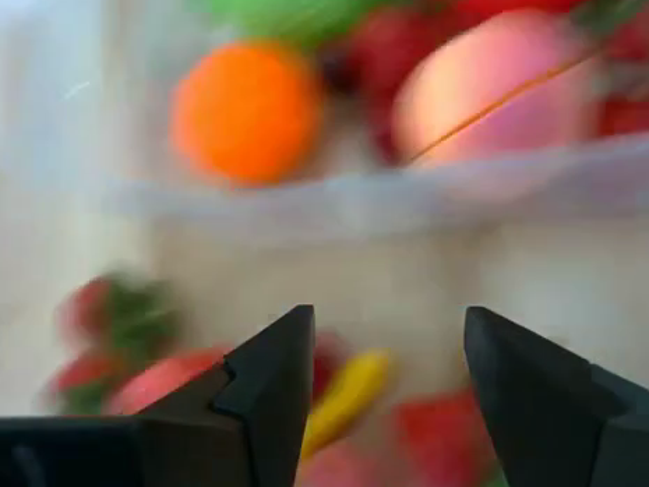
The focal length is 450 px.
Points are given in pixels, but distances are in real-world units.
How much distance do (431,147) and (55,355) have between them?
0.18 metres

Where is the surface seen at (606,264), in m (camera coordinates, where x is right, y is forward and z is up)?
(0.092, 0.141, -0.007)

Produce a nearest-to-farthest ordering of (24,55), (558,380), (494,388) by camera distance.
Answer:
(558,380), (494,388), (24,55)

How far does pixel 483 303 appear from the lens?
0.15 metres

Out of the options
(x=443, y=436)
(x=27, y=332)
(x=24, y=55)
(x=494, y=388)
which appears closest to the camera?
(x=494, y=388)

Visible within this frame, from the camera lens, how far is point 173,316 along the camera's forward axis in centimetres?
17.2

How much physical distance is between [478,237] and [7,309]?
21.0 centimetres

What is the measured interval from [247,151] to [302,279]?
2.02 inches

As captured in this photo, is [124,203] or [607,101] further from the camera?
[124,203]

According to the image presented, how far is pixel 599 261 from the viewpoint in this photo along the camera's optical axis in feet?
0.47

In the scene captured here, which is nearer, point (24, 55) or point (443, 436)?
point (443, 436)

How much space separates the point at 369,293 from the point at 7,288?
17.3 centimetres

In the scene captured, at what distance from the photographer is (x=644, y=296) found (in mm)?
135

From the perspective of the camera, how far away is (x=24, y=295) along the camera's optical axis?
213mm

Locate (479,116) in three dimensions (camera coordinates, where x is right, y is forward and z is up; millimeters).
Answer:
(44, 125, 36)

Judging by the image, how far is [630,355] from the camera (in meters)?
0.13

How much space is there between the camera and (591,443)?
5.8cm

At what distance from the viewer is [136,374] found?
160mm

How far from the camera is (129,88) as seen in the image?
0.23m

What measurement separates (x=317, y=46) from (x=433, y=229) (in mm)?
78

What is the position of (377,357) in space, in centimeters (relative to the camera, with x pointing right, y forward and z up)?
(1.8, 14.9, -3.8)

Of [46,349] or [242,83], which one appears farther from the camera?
[46,349]

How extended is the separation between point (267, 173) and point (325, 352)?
0.218 ft
